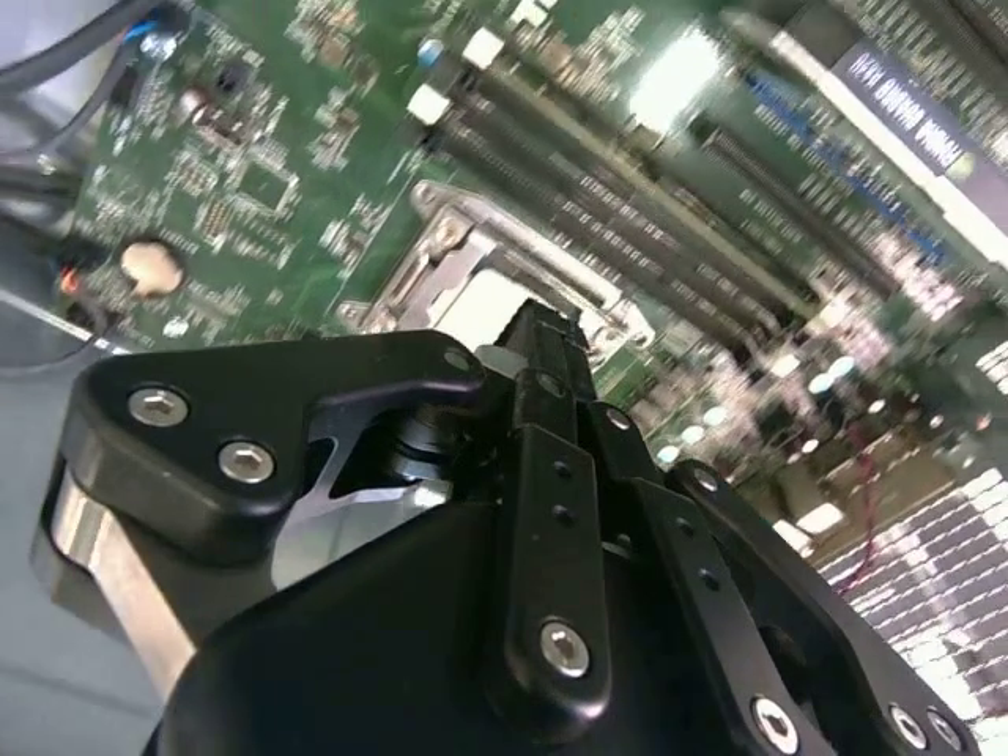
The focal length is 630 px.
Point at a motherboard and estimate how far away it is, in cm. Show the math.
Pixel: (320, 169)
Endpoints: (92, 240), (988, 240)
Size in the image = 988 - 92 = 896 px
Real size: about 26.9 cm
Depth = focal length * real size / size in the image = 630 * 26.9 / 896 = 18.9 cm
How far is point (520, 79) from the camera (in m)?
0.18
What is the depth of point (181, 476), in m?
0.07
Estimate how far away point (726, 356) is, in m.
0.24
